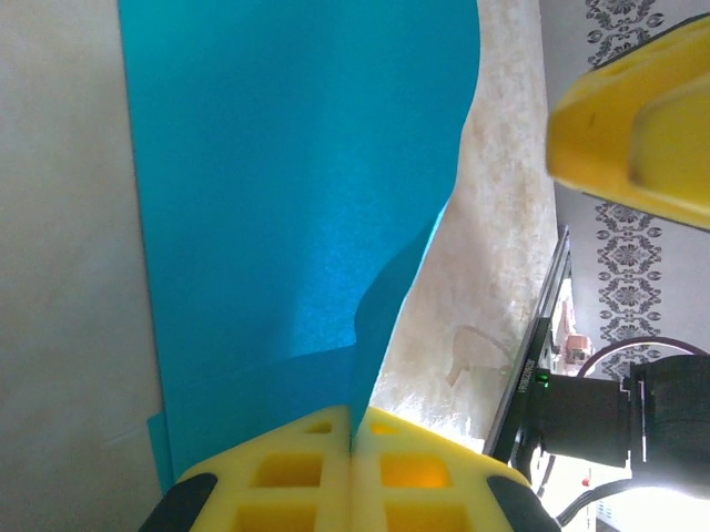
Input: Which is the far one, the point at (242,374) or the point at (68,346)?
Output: Of the pair the point at (242,374) and the point at (68,346), the one farther out is the point at (242,374).
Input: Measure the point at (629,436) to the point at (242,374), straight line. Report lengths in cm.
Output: The Euclidean distance from the point at (629,436) to the point at (242,374) measures 30 centimetres.
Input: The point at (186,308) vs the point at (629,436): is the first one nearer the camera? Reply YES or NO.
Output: YES.
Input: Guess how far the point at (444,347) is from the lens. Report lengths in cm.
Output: Looking through the camera, the point at (444,347) is about 21 centimetres away.
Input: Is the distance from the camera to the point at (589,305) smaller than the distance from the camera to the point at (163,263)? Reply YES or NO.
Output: NO.
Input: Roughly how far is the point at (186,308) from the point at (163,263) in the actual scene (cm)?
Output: Measured point to point, the point at (186,308) and the point at (163,263) are 1 centimetre apart.
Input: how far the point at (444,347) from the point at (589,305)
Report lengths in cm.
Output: The real-world distance between the point at (444,347) and the point at (589,305) is approximately 50 centimetres.
